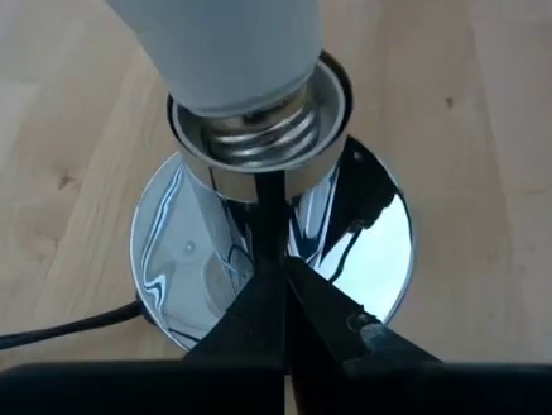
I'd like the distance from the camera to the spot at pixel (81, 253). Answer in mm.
It's 155 mm away.
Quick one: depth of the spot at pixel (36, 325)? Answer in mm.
Maybe 142 mm.
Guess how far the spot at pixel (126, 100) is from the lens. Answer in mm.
194 mm.
